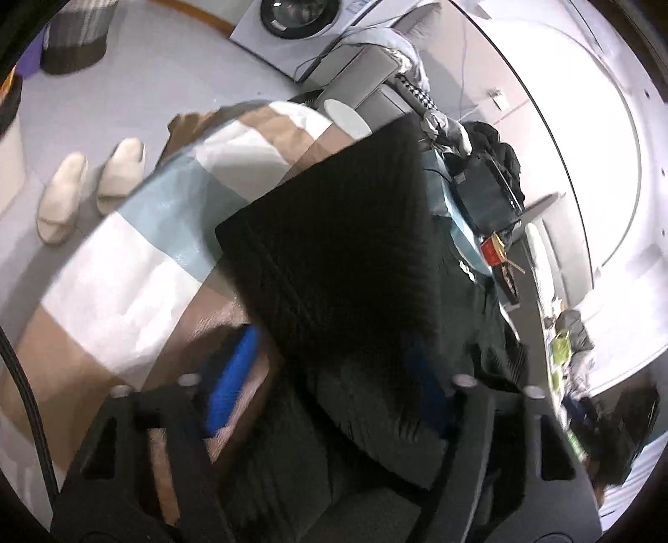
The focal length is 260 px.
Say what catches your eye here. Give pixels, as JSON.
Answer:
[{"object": "checked tablecloth", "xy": [138, 267]}, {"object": "black garment", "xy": [346, 259]}]

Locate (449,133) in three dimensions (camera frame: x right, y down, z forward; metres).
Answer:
(0.743, -0.772, 1.267)

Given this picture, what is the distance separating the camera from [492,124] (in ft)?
5.790

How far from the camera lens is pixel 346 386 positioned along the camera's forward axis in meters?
0.122

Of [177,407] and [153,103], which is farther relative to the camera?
[153,103]

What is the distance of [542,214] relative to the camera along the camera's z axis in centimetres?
216.7

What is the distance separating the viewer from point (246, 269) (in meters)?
0.132

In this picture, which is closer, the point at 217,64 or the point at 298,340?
the point at 298,340

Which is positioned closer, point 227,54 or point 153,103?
point 153,103

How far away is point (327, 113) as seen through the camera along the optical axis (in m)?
1.032

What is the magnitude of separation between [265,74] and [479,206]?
148.7cm

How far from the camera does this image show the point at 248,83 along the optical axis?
1176mm

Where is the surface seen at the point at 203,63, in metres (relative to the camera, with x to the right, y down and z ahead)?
(-0.706, -1.155, 1.025)

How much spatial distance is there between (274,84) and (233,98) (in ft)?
1.374

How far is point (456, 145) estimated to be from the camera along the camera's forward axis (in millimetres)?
1270

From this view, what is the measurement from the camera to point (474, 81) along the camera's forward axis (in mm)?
1483

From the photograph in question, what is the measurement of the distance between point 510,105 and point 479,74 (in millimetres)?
444

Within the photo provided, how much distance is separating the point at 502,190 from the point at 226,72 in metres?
1.546
